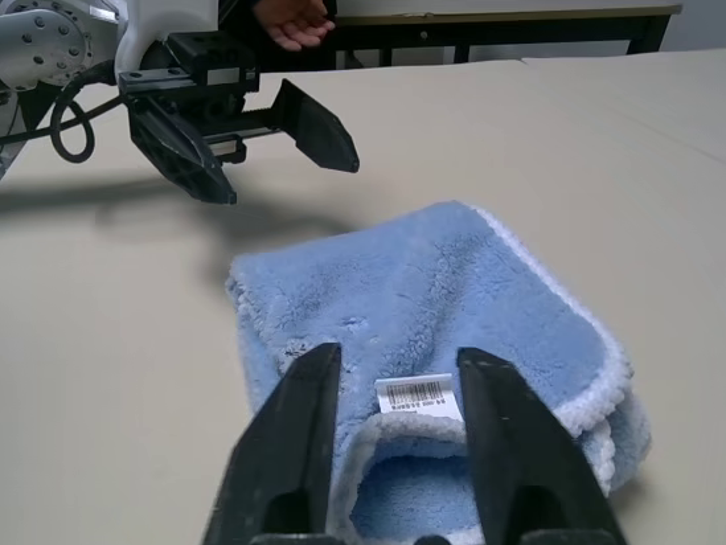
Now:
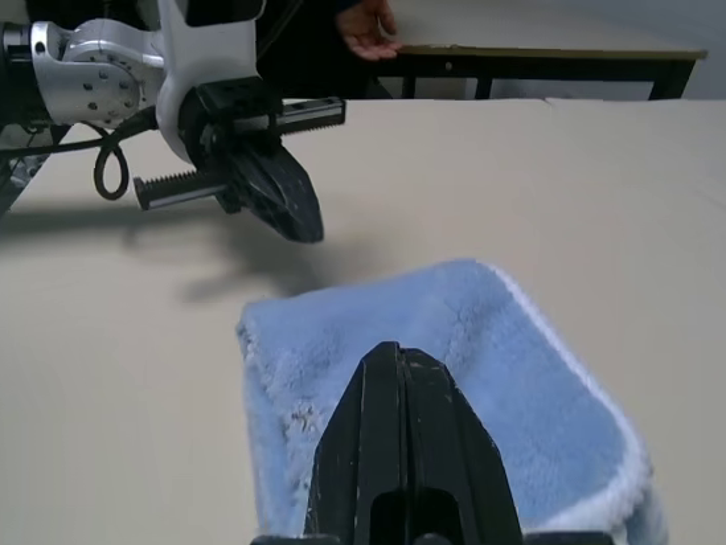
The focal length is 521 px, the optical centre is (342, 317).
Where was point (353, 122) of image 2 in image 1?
[329, 91]
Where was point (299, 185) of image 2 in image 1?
moved
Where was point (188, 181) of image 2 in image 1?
moved
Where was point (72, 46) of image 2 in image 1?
moved
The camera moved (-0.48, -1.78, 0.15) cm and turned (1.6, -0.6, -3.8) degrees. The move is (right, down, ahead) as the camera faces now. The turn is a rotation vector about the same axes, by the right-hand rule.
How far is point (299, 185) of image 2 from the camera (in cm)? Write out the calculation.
Match in image 1: it moved, so can't triangulate
Estimated depth ≈ 27.1 cm
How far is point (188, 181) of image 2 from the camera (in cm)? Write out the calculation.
Match in image 1: it moved, so can't triangulate
Estimated depth ≈ 29.3 cm
